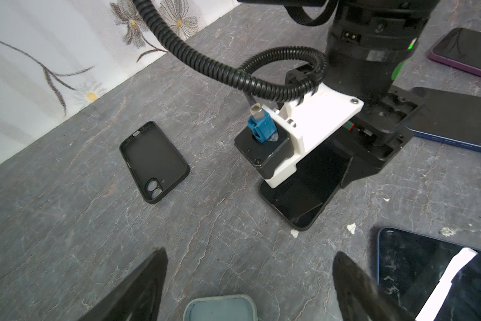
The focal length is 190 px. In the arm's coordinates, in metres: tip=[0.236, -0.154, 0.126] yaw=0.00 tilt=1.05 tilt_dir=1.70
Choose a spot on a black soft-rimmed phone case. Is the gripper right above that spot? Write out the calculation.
Black soft-rimmed phone case: pixel (158, 167)
Spot straight below the gripper: (274, 270)
Error right in the image ≈ -0.173 m
Error up in the image ≈ 0.135 m
Image right, in the arm's axes = (cos(yaw), sin(yaw)) = (cos(0.00), sin(0.00)) = (1.000, 0.000)
Image up, in the arm's axes = (-sin(yaw), cos(yaw)) = (0.000, 1.000)
Move = error right · image right + error up · image up = -0.173 · (1.000, 0.000) + 0.135 · (0.000, 1.000) = (-0.173, 0.135) m
New position = tip + move = (0.236, -0.154) + (-0.173, 0.135) = (0.063, -0.019) m
Length of the move = √((-0.173)² + 0.135²) = 0.219 m
Lined up (within 0.02 m)? 0.219 ≥ 0.02, so no
